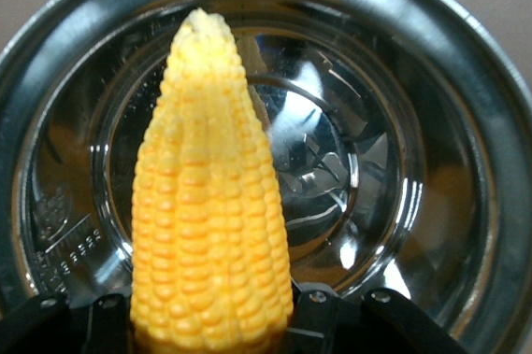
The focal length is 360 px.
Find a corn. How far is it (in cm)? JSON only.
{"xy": [213, 279], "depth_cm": 10.0}
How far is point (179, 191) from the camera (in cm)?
10.2
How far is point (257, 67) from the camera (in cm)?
21.8
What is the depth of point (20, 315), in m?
0.104
